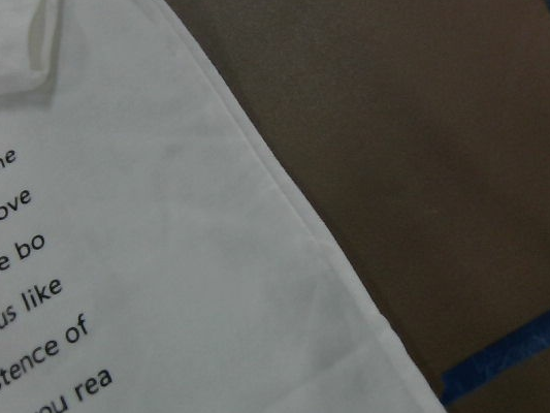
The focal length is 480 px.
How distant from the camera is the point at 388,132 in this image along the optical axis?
196 millimetres

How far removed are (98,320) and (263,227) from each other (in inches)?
3.15

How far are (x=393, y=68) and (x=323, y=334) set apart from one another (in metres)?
0.113

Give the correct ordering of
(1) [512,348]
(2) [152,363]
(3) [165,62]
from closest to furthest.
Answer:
(1) [512,348]
(2) [152,363]
(3) [165,62]

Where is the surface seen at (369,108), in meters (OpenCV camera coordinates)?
(0.040, -0.041, 0.200)

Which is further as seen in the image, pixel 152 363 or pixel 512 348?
pixel 152 363

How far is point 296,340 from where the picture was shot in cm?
18.1

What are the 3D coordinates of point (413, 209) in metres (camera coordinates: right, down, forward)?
(0.054, 0.001, 0.187)

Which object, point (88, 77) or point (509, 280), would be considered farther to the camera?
point (88, 77)

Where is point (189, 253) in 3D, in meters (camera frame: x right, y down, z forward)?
(-0.036, 0.020, 0.198)

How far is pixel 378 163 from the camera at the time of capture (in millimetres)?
194

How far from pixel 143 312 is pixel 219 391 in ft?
0.147

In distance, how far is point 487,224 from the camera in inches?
7.11

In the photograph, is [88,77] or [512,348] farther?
[88,77]

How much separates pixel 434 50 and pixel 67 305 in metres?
0.189

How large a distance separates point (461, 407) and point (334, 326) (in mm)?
52

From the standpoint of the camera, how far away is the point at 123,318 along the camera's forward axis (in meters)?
0.198

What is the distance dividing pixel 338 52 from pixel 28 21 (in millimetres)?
158

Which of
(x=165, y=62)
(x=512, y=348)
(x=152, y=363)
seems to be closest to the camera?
(x=512, y=348)

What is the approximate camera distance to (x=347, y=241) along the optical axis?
0.189 meters

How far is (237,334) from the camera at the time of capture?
18.7 centimetres

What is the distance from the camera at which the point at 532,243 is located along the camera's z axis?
0.577 feet

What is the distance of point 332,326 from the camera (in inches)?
7.08
